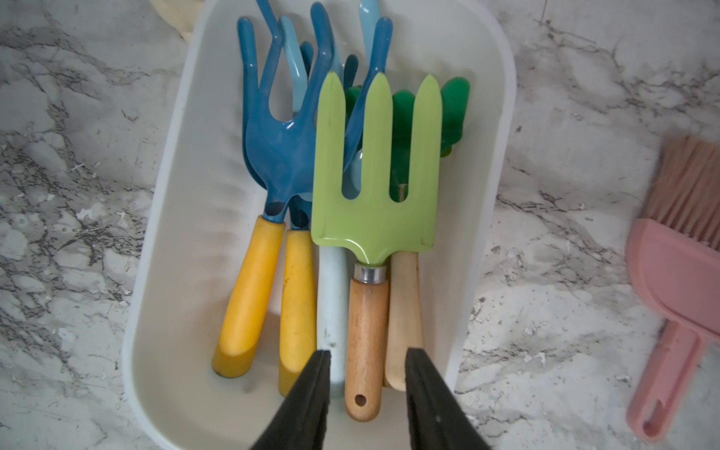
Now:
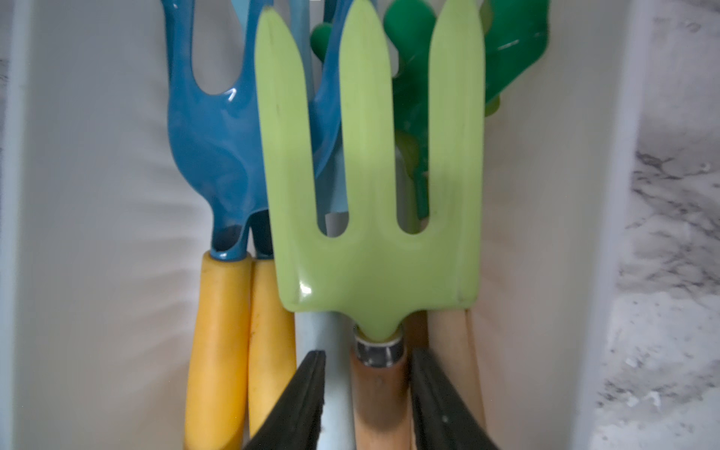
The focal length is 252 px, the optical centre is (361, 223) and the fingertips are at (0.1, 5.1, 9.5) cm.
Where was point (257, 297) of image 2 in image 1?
[291, 254]
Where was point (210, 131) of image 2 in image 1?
[273, 141]
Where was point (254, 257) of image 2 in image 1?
[289, 227]
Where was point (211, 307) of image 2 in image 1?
[258, 250]
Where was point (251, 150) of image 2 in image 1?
[296, 157]
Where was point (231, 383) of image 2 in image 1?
[260, 305]
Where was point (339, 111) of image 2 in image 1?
[361, 130]
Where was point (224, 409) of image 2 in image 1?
[251, 322]
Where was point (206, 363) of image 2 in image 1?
[247, 288]
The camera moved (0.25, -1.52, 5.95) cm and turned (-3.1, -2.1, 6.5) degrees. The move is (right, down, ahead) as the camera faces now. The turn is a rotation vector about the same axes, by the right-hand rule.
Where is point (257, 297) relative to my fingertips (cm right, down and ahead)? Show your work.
In image 1: (291, 254)
Lens distortion: small
Corrected for the turn = (291, 254) rotated by (3.1, 2.1, -6.5) degrees = (304, 247)
Disparity in y = 247 - 297 = -50 px
Pixels from centre = 247 - 223 = 24 px
Depth = (focal length × move down - pixels from centre × move ahead) / disparity = (252 × (-1.52) - 24 × 5.95) / (-50) = (-383.04 - 142.8) / (-50) = -525.84 / (-50) = 10.5 cm
Right of the camera ≈ -4.4 cm
Down from the camera ≈ 2.9 cm
Offset = (right, down, depth) - fingertips = (-4.4, 2.9, 10.5) - (0.1, 5.1, 9.5) = (-4.5, -2.2, 1.0) cm
Would closing now pinch that exact spot? no
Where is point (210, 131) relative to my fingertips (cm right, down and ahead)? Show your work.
In image 1: (273, 141)
Lens distortion: small
Corrected for the turn = (273, 141) rotated by (3.1, 2.1, -6.5) degrees = (272, 137)
Disparity in x = 272 - 210 = 62 px
Pixels from centre = 272 - 361 = -89 px
Depth = (focal length × move right - pixels from centre × move ahead) / disparity = (252 × 0.25 - (-89) × 5.95) / 62 = (63 - (-529.55)) / 62 = 592.55 / 62 = 9.6 cm
Right of the camera ≈ -5.7 cm
Down from the camera ≈ -3.2 cm
Offset = (right, down, depth) - fingertips = (-5.7, -3.2, 9.6) - (0.1, 5.1, 9.5) = (-5.8, -8.3, 0.1) cm
Would closing now pinch that exact spot? no
